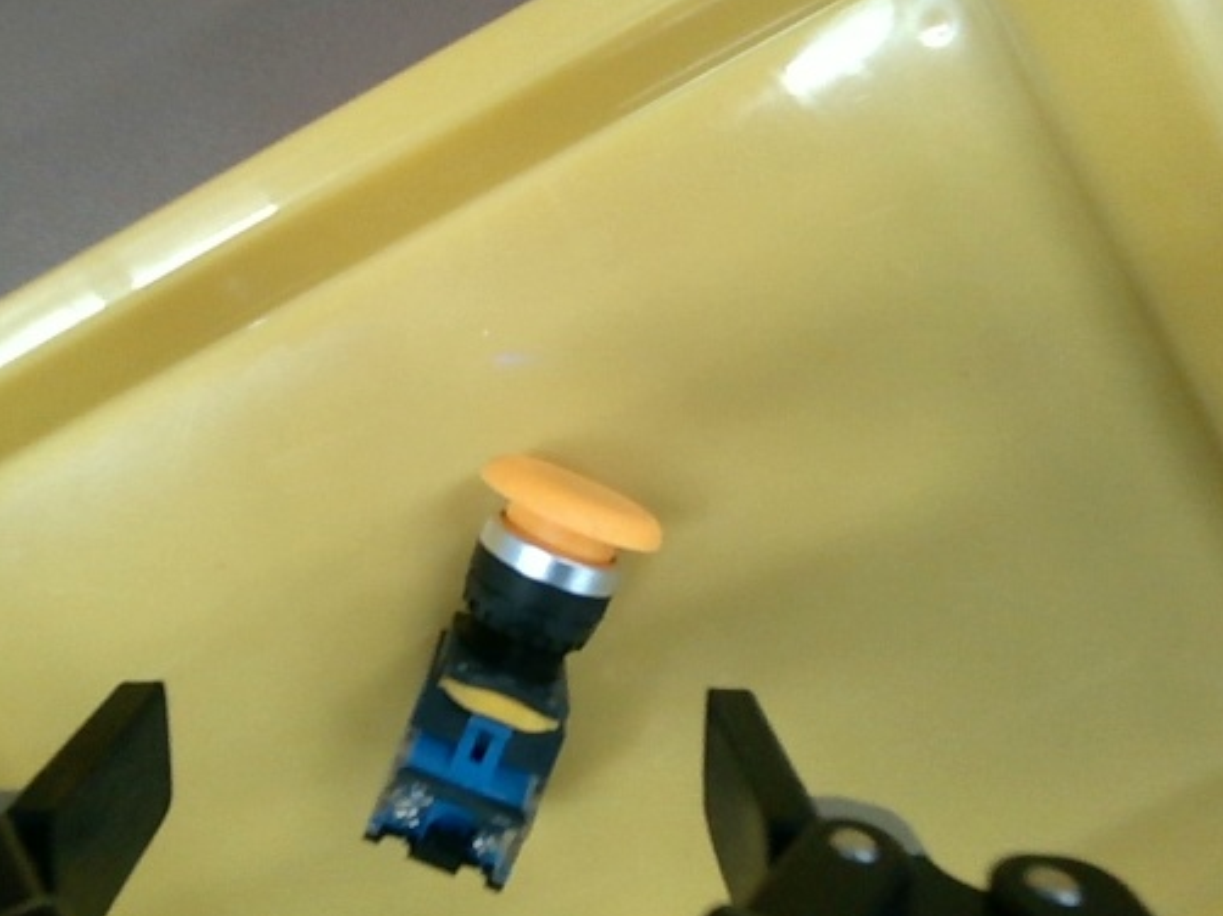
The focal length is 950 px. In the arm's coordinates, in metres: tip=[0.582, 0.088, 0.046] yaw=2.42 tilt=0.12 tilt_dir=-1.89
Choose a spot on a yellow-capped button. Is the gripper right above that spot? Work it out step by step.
Yellow-capped button: pixel (520, 671)
Spot straight below the gripper: (454, 692)
Gap right in the image ≈ 0.011 m
Gap up in the image ≈ 0.002 m
Image right, in the arm's axes = (cos(yaw), sin(yaw)) = (cos(2.42), sin(2.42)) = (-0.751, 0.661)
Image up, in the arm's axes = (-sin(yaw), cos(yaw)) = (-0.661, -0.751)
Move = gap right × image right + gap up × image up = 0.011 × (-0.751, 0.661) + 0.002 × (-0.661, -0.751) = (-0.010, 0.006) m
Target = tip + move = (0.582, 0.088) + (-0.010, 0.006) = (0.572, 0.094) m
Distance to move = √((-0.010)² + 0.006²) = 0.012 m
Lined up (within 0.02 m)? 0.012 < 0.02, so yes
